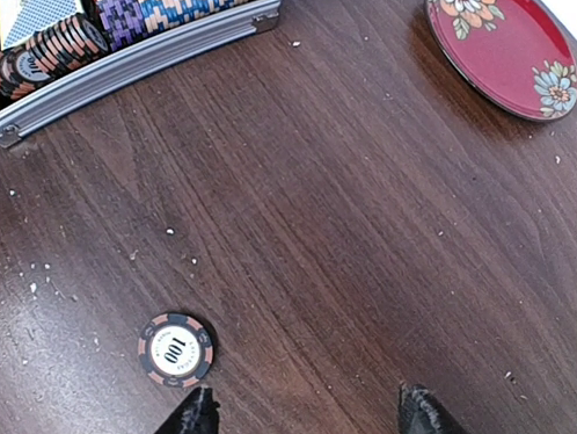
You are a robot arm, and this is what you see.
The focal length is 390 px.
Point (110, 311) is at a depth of 19.8 centimeters.
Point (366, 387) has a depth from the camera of 20.6 centimeters.
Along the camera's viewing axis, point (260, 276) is 21.4 centimeters out.
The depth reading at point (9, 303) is 18.9 centimeters.
